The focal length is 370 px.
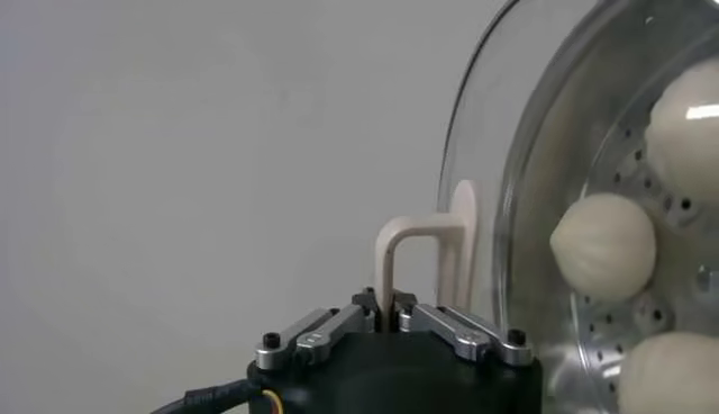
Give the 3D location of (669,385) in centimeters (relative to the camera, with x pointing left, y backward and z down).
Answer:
(-15.7, -18.7, 8.9)

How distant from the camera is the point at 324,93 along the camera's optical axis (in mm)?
477

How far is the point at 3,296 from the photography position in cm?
51.7

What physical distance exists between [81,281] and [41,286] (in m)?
0.058

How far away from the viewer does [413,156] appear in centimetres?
48.6

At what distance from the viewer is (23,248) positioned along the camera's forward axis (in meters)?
0.509

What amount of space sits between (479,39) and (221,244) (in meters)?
0.431

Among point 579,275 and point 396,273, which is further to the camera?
point 396,273

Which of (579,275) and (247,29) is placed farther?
(247,29)

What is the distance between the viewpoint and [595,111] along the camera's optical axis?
27.2 cm

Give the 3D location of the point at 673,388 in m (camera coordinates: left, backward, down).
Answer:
(-0.157, -0.185, 0.090)

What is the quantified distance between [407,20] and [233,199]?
32.3 centimetres

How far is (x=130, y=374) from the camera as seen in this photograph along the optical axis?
529 mm

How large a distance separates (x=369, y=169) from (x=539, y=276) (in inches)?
9.88

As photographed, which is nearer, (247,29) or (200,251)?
(247,29)

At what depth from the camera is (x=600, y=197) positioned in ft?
0.881

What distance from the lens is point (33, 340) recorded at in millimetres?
525
